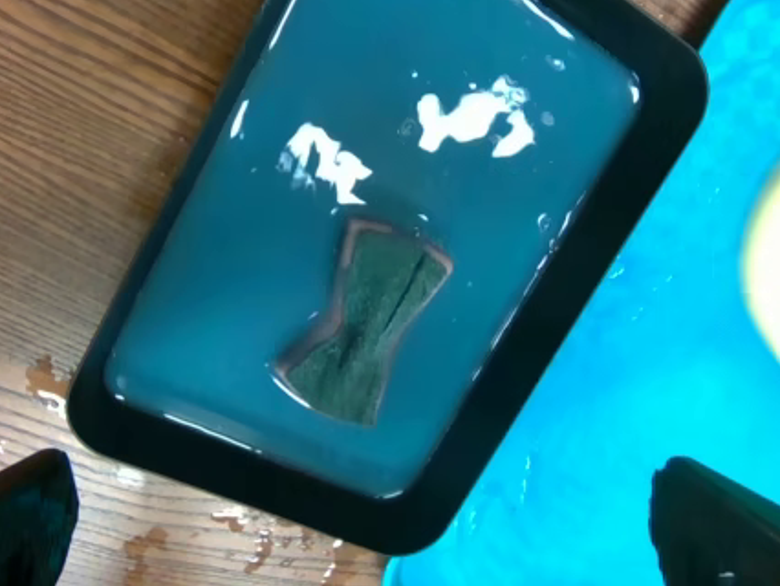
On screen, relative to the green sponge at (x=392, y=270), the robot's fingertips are lower.
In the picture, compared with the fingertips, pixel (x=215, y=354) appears higher.
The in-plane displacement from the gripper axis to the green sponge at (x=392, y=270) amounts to 13 millimetres right and 43 millimetres down.
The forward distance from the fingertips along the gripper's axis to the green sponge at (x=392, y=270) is 167 millimetres.
